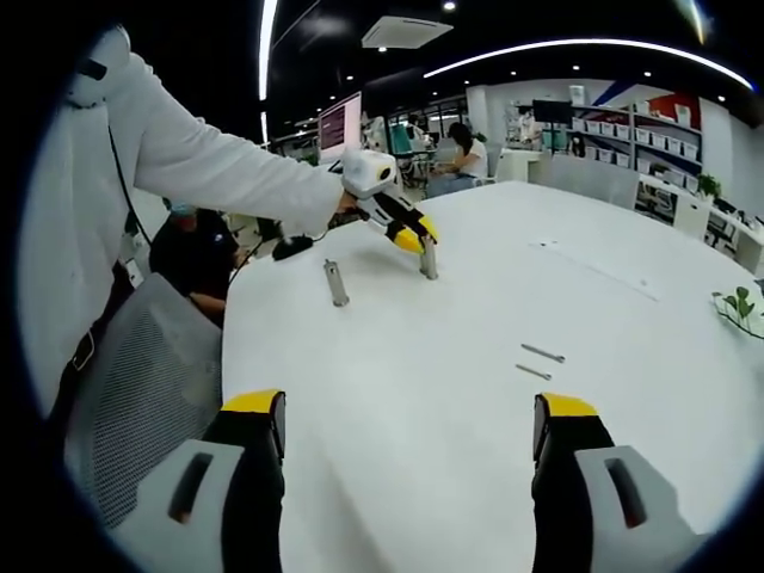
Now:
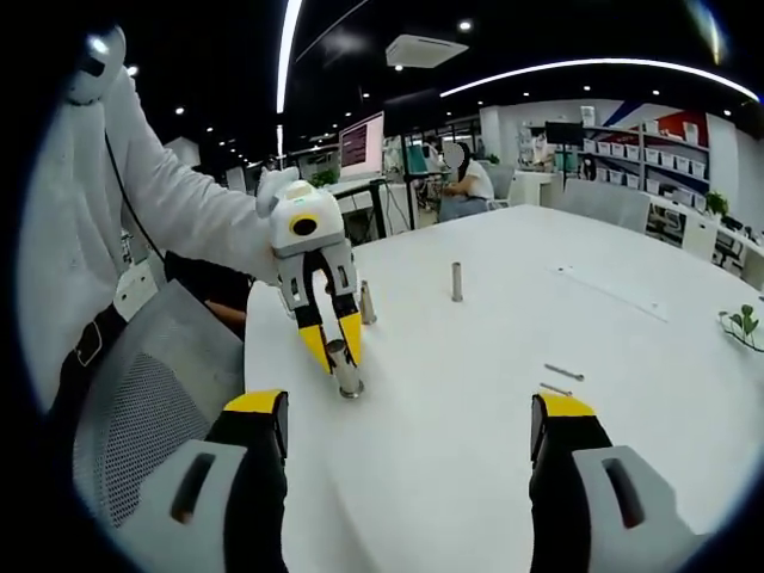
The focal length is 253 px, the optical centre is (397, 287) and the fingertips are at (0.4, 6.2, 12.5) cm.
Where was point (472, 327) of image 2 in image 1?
[449, 306]
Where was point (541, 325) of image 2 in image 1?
[521, 303]
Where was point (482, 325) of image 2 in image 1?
[459, 303]
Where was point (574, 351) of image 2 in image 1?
[558, 332]
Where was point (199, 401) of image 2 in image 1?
[181, 392]
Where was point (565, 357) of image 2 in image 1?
[546, 337]
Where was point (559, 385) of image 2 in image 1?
[537, 367]
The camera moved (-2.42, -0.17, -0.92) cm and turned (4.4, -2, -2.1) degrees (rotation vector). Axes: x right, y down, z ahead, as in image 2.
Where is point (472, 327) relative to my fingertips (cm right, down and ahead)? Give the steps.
Same point in image 1: (449, 306)
Lens distortion: too large to triangulate
Estimated depth ≈ 33.3 cm
Right of the camera ≈ 10.2 cm
Down from the camera ≈ 5.4 cm
Offset = (right, down, depth) − fingertips = (10.2, 5.4, 33.3) − (0.4, 6.2, 12.5) = (9.8, -0.8, 20.8) cm
Between the fingers? no
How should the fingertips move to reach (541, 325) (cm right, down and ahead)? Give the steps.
Same point in image 1: (521, 303)
Lens distortion: too large to triangulate
Estimated depth ≈ 31.0 cm
Right of the camera ≈ 20.1 cm
Down from the camera ≈ 5.2 cm
Offset = (right, down, depth) − fingertips = (20.1, 5.2, 31.0) − (0.4, 6.2, 12.5) = (19.7, -1.0, 18.5) cm
Between the fingers? no
